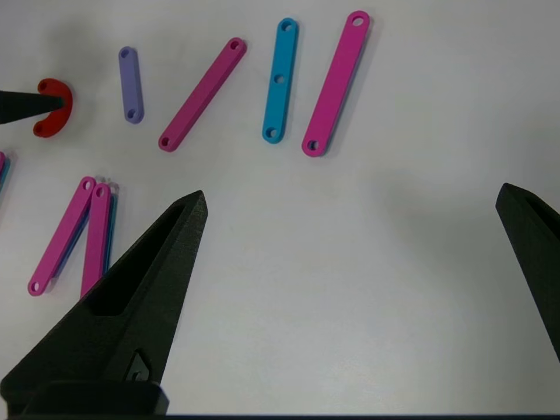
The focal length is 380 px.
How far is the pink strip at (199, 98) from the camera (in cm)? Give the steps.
True span ≈ 12.8 cm
Edges: (163, 149), (241, 40)
Span in pixels = sqrt((241 - 163)^2 + (149 - 40)^2) = 134 px
Depth = focal length * true span / span in pixels = 380 * 12.8 / 134 = 36.3 cm
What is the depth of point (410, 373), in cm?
27.1
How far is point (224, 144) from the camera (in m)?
0.35
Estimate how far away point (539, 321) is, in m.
0.26
